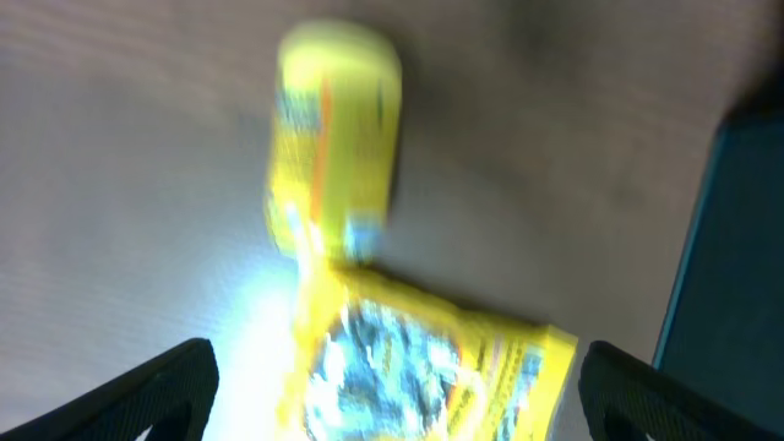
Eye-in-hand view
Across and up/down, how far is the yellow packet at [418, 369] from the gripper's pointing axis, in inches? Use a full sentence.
The alignment correction needed for the yellow packet at [418, 369] in the end effector's frame is 0.5 inches right and 3.5 inches down.

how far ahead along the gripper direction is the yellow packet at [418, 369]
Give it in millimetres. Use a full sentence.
The remaining forward travel before the fingers are even with the yellow packet at [418, 369] is 82 millimetres.

